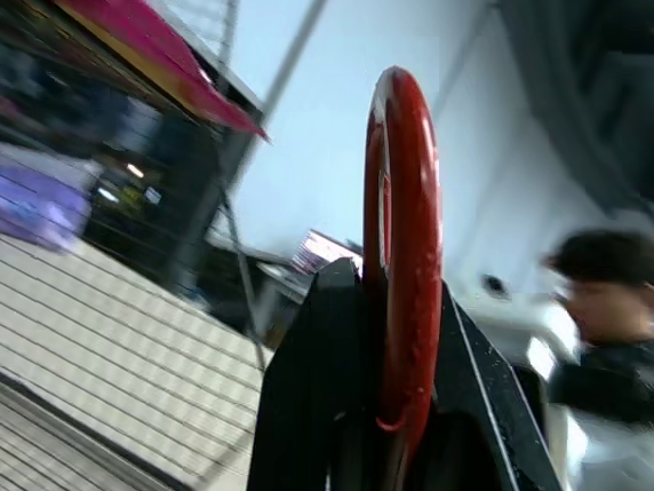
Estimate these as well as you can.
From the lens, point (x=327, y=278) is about 7.7cm away.
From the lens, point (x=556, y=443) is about 13.9cm away.
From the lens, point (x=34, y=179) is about 55.1cm away.
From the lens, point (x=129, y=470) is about 26.7cm away.
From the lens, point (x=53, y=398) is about 29.7cm away.
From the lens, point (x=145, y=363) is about 40.1cm away.
